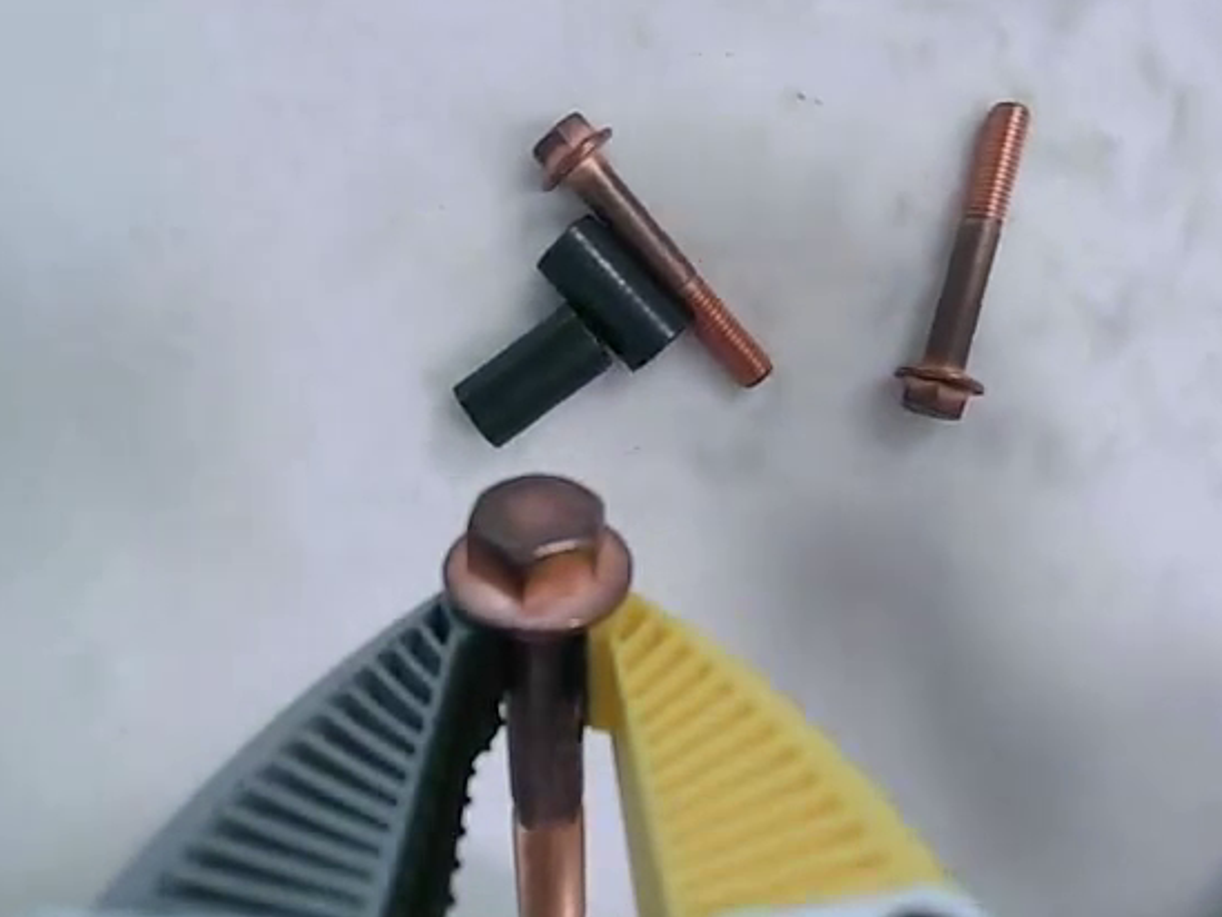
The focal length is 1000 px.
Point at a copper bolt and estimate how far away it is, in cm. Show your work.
Location: (570, 156)
Edge pixels: (549, 131), (745, 329)
Apparent size = √((745 - 549)² + (329 - 131)²) = 279 px
True size ≈ 6.8 cm
Distance = focal length · true size / apparent size = 1000 · 6.8 / 279 = 24.4 cm
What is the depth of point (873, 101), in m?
0.241
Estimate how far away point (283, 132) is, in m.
0.251
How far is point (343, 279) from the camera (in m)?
0.254
